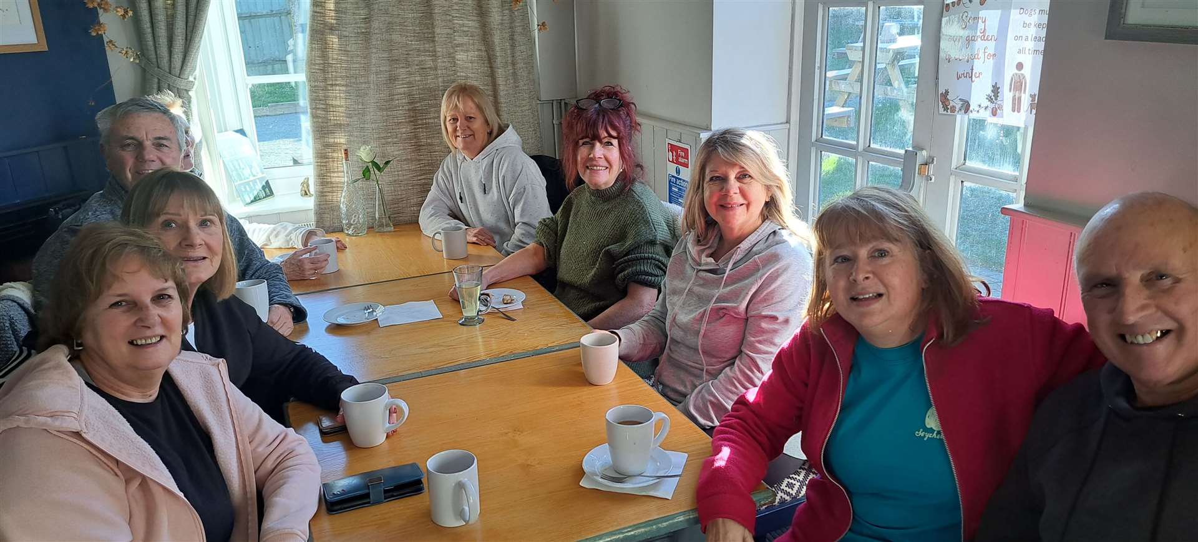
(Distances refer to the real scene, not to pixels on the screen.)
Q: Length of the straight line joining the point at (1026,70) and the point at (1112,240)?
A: 1.03 m
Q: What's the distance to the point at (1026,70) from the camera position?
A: 2.17 m
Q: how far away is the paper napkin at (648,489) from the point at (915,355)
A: 0.45 m
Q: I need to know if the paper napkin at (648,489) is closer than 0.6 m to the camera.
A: no
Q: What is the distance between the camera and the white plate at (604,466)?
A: 1.52 m
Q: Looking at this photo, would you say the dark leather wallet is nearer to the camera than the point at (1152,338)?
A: no
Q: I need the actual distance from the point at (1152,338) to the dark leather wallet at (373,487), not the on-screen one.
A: 1.05 m
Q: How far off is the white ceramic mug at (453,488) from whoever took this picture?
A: 1.38 m
